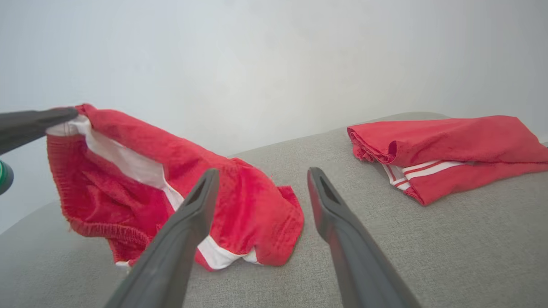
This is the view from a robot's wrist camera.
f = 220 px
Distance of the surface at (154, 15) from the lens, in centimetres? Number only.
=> 54.8
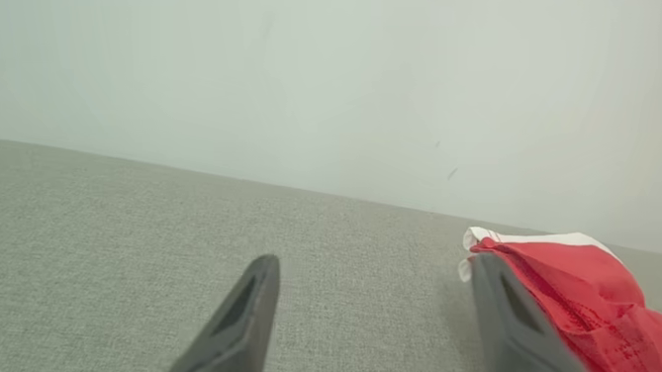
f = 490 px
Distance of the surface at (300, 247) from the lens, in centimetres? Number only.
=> 36.8
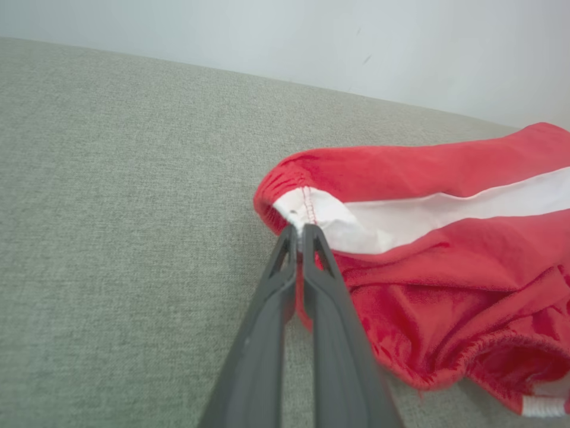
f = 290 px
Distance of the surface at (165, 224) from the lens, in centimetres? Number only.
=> 16.1
